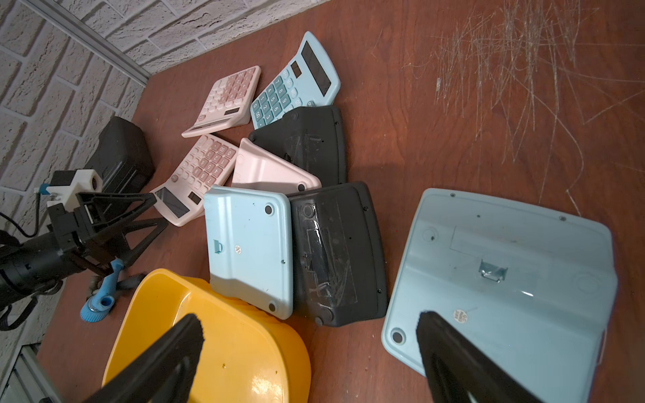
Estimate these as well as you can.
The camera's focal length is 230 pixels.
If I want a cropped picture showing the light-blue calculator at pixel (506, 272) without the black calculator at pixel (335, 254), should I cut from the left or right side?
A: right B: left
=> B
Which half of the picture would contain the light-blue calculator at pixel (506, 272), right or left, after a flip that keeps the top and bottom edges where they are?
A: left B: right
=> A
